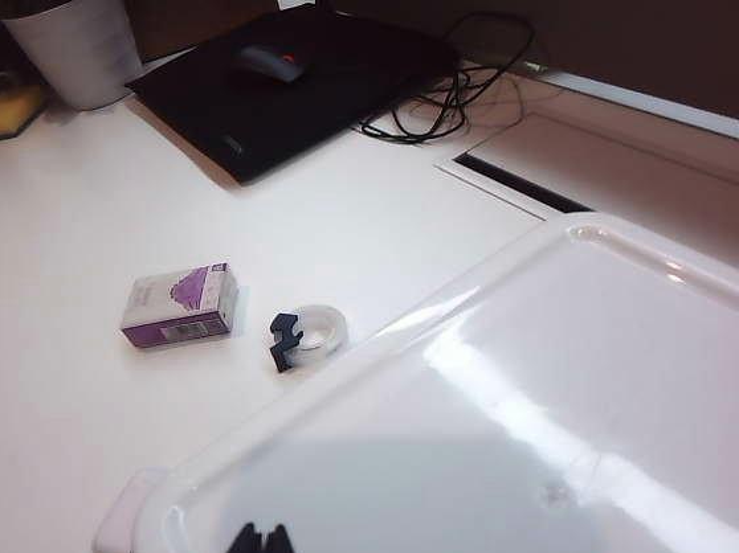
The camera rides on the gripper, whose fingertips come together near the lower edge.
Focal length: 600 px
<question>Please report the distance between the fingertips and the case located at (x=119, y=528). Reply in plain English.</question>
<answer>From the end effector fingertips to the case located at (x=119, y=528) it is 248mm.</answer>
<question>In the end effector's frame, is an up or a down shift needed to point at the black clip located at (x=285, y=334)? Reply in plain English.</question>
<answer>For pointing at the black clip located at (x=285, y=334), the required vertical shift in the gripper's own frame is down.</answer>
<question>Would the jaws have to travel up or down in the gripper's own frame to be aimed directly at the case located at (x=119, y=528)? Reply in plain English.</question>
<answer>To aim directly at the case located at (x=119, y=528), the end effector must shift, in its own frame, down.</answer>
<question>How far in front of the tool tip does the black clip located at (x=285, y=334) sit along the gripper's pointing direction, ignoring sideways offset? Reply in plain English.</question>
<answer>Projected onto the approach axis, the distance from the fingertips to the black clip located at (x=285, y=334) comes to 267mm.</answer>
